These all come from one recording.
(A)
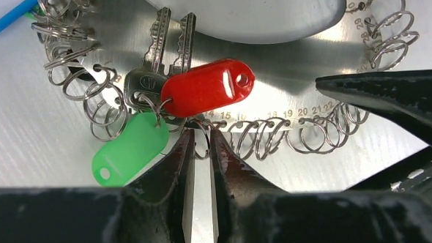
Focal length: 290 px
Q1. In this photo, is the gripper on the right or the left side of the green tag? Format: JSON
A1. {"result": "right"}

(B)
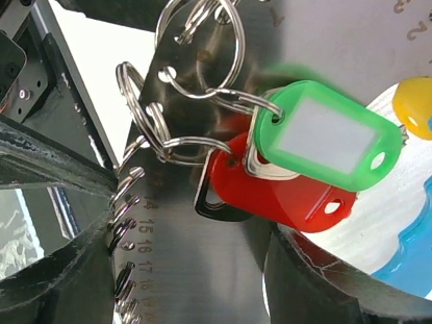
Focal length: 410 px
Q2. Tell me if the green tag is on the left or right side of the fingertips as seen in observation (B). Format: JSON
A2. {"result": "right"}

